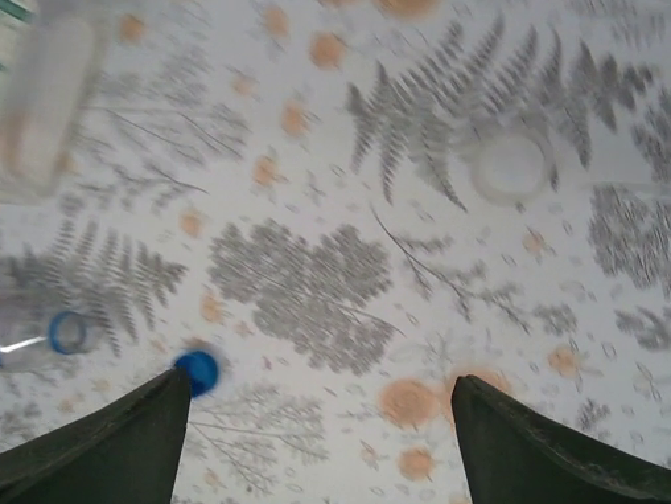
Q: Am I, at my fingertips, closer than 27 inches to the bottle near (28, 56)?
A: yep
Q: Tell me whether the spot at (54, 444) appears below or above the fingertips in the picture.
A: below
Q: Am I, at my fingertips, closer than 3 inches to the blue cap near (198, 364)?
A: nope
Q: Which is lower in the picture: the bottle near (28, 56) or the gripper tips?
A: the gripper tips
